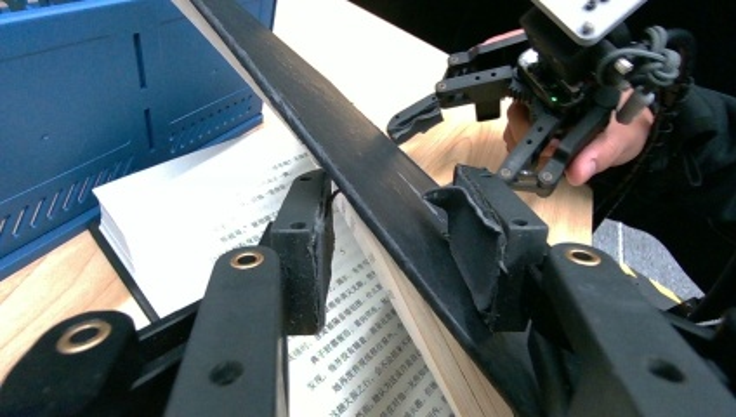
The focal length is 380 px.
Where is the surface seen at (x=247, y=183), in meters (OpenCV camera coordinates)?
(-0.071, -0.015, 0.220)

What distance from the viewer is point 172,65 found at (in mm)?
169

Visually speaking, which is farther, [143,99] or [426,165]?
[426,165]

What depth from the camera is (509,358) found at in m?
0.080

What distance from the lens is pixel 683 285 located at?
1339 mm

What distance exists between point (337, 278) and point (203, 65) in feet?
0.416

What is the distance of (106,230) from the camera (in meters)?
0.176

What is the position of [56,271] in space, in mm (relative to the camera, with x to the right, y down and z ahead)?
(-132, 27, 158)

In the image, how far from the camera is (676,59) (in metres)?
0.174

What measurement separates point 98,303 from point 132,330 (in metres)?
0.126

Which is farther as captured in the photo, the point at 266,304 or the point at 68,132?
the point at 68,132

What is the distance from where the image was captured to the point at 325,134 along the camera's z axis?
104mm

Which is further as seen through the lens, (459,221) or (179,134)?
(179,134)

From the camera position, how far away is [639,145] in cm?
26.1

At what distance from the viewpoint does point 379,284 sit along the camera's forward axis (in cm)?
20.3

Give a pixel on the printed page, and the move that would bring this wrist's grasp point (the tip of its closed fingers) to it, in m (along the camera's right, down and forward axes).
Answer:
(217,218), offset (-0.089, 0.003, 0.087)

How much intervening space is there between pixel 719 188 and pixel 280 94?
1.094 feet

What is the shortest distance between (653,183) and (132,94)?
349mm
